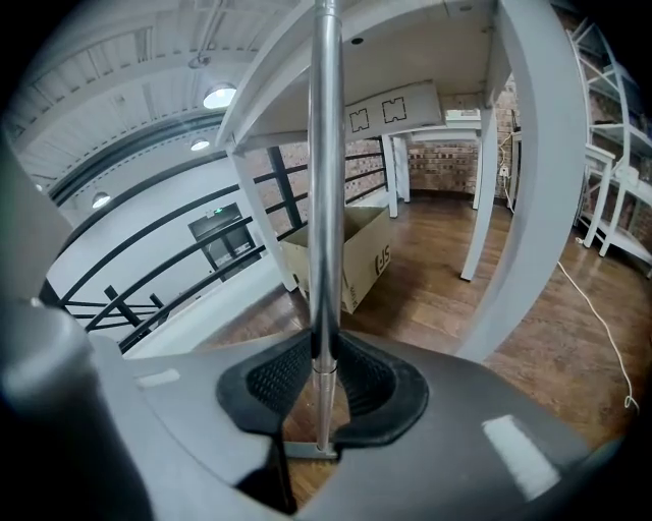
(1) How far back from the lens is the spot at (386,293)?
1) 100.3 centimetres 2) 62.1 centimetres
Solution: 2) 62.1 centimetres
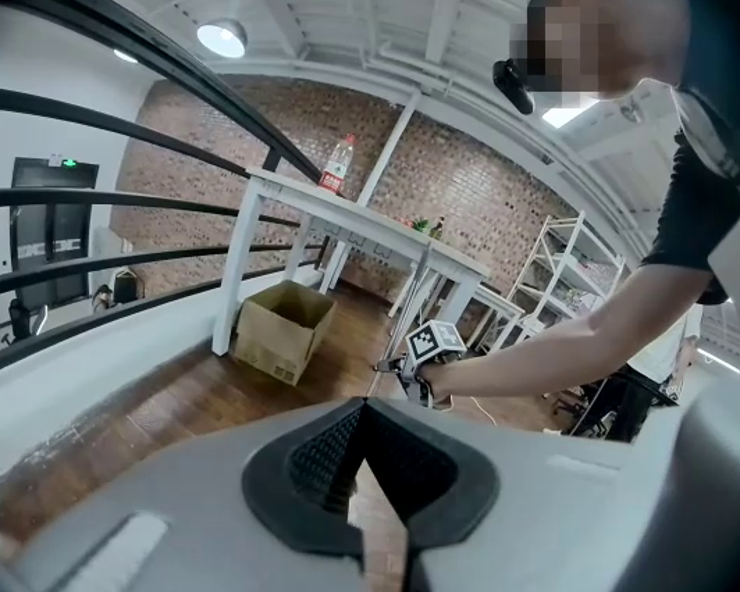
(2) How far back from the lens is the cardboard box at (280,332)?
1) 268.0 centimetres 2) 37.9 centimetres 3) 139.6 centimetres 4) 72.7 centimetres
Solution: 4) 72.7 centimetres
